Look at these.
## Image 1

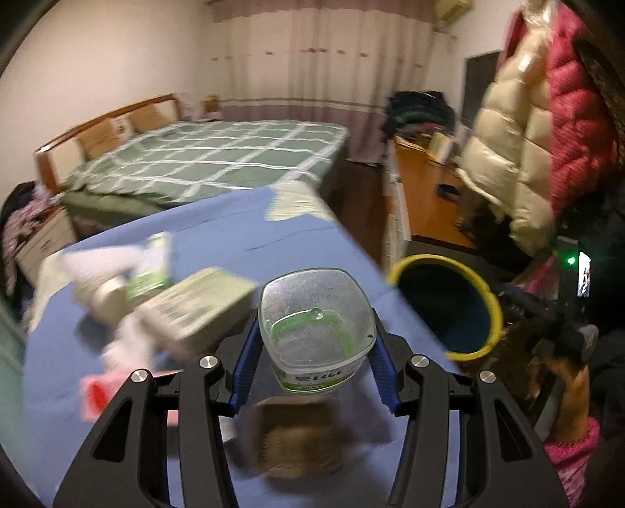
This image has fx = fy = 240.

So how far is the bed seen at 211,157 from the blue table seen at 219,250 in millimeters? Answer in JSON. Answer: {"result_mm": 1161}
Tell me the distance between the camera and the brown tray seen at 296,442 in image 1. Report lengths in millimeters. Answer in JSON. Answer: {"result_mm": 164}
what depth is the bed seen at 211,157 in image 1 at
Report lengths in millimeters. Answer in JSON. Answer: {"result_mm": 1244}
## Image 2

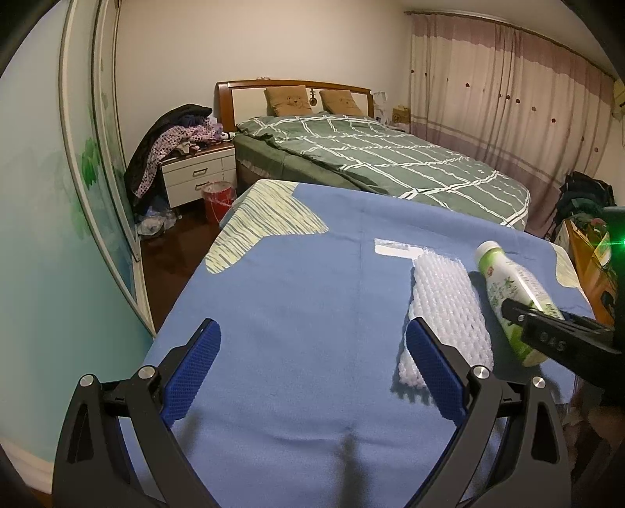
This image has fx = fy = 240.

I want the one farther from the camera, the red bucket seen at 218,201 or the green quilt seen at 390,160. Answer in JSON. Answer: {"result": "red bucket"}
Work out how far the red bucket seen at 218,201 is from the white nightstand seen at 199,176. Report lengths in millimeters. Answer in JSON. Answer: {"result_mm": 258}
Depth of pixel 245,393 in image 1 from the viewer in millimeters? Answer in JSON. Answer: {"result_mm": 72}
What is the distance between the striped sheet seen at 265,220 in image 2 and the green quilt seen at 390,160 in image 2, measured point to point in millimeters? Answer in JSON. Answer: {"result_mm": 1201}
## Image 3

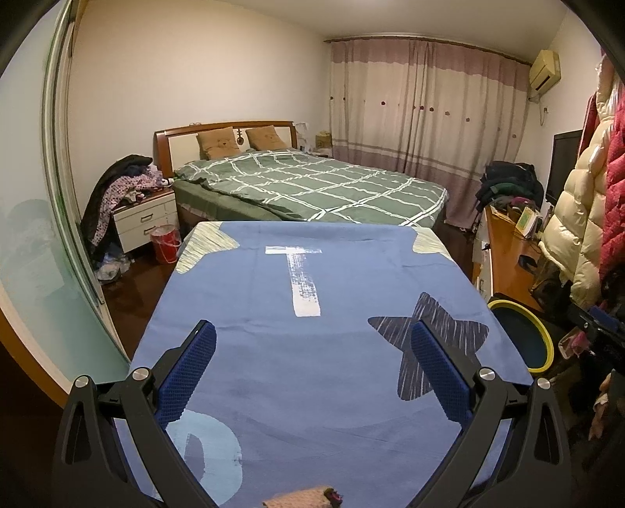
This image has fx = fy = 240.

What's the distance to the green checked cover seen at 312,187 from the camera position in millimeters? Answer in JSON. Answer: {"result_mm": 1596}
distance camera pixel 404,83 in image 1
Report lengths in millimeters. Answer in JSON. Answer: {"result_mm": 2154}
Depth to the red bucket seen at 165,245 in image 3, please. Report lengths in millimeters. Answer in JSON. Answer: {"result_mm": 1630}
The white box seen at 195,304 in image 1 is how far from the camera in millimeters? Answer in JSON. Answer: {"result_mm": 208}
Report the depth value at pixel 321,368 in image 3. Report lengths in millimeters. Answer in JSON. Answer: {"result_mm": 269}
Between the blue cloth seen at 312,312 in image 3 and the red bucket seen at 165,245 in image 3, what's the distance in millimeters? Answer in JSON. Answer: {"result_mm": 1718}
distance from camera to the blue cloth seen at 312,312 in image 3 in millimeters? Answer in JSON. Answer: {"result_mm": 352}
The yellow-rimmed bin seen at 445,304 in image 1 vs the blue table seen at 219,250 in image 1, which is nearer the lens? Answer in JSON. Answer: {"result": "blue table"}
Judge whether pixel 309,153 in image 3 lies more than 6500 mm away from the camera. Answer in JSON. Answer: {"result": false}
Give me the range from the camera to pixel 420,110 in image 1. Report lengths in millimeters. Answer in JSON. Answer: {"result_mm": 1798}
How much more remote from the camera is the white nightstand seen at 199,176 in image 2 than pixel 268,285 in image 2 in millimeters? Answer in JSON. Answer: {"result_mm": 1342}
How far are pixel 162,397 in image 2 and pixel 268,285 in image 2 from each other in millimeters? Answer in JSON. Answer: {"result_mm": 162}
